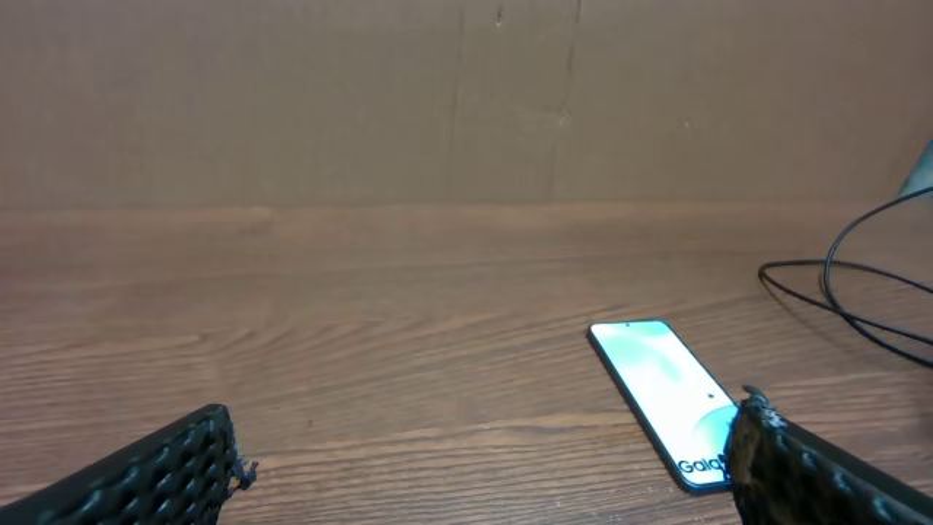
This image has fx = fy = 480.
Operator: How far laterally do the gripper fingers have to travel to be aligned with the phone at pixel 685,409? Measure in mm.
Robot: right 152 mm
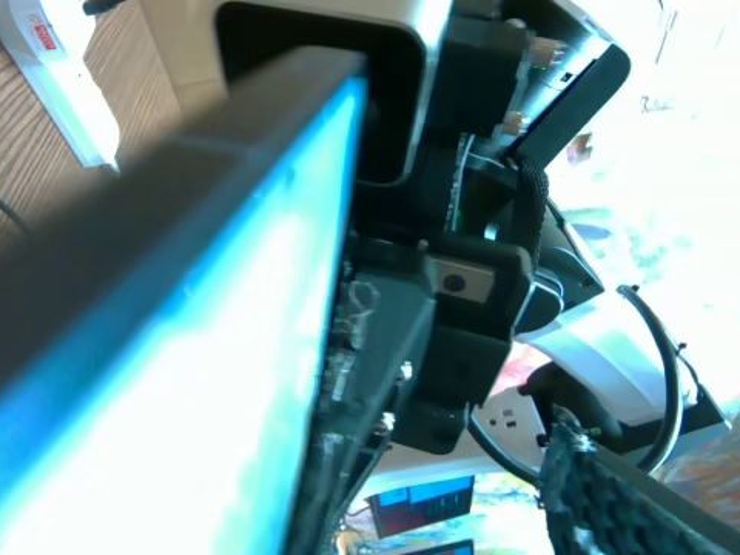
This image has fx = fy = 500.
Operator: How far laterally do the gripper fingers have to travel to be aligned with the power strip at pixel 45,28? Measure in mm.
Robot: left 182 mm
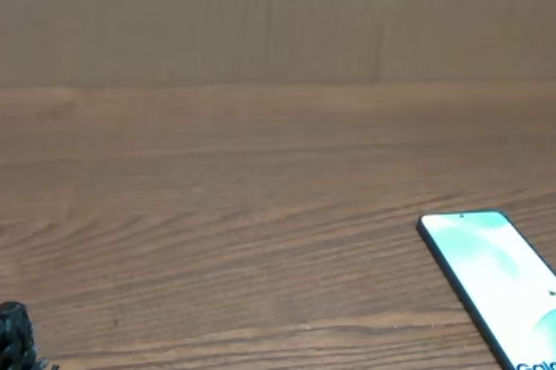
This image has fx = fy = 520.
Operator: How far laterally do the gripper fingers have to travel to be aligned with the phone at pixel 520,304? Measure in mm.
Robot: right 151 mm
